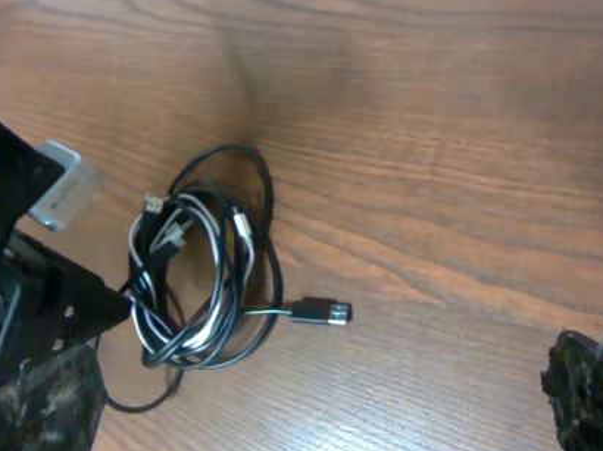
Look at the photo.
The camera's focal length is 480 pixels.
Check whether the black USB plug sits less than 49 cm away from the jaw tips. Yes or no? yes
